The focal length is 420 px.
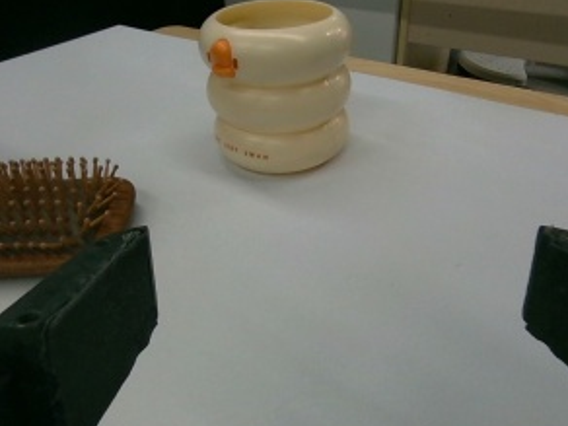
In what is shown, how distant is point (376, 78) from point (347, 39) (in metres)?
0.183

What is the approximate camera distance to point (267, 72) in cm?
25.8

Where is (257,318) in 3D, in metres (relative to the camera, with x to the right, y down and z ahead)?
(-0.013, 0.053, 0.211)

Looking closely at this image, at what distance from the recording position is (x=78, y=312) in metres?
0.069

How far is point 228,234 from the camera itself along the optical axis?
10.32 inches

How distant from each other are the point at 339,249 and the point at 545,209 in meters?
0.137

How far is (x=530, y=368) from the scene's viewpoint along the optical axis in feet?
0.585

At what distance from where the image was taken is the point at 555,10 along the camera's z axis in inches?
45.08

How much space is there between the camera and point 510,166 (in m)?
0.300

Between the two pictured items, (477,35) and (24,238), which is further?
(477,35)

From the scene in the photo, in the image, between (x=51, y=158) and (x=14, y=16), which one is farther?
(x=14, y=16)

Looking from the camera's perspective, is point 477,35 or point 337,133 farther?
point 477,35

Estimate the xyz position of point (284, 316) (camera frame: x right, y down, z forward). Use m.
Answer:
(0.001, 0.052, 0.210)

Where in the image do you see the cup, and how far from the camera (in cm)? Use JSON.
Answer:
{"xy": [277, 80], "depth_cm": 26.1}

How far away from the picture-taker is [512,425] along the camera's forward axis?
0.161 m

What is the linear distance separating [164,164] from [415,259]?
203mm

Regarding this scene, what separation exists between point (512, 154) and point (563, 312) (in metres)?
0.265

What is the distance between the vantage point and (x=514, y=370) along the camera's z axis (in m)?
0.178
